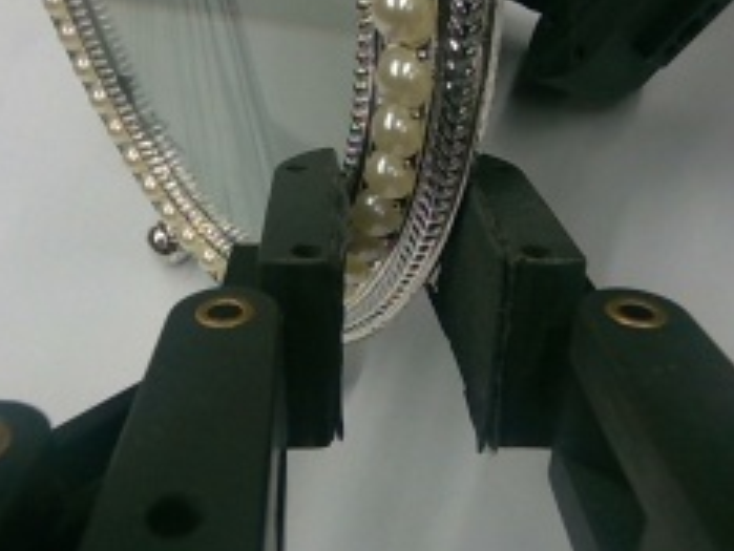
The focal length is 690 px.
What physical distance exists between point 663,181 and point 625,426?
11.2 cm

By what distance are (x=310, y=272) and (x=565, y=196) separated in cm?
10.2

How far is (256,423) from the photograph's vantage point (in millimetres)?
61

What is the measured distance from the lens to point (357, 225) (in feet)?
0.34

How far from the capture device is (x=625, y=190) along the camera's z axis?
0.529 ft

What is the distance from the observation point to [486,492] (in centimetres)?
14.0

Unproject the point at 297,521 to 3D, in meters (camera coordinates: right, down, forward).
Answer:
(-0.015, 0.052, 0.147)

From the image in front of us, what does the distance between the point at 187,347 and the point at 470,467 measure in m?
0.09

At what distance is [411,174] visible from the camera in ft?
0.32

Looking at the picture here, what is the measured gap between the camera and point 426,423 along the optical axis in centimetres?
15.0

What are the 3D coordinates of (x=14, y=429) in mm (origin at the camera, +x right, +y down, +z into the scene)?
(-31, 14, 61)

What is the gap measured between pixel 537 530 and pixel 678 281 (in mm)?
60

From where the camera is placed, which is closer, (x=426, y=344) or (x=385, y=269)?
(x=385, y=269)

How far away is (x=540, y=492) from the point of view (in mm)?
137

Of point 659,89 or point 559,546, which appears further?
point 659,89

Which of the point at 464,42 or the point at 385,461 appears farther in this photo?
the point at 385,461

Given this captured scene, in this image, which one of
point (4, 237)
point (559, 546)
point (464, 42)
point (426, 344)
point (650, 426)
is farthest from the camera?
point (4, 237)

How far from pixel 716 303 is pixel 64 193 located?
183 millimetres

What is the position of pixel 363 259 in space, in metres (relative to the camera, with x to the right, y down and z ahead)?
(-0.001, -0.003, 0.106)

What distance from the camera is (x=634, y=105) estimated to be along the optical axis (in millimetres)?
171

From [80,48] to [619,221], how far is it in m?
0.13

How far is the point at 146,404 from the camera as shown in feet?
0.21

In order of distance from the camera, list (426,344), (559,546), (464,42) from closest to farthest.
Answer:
(464,42), (559,546), (426,344)
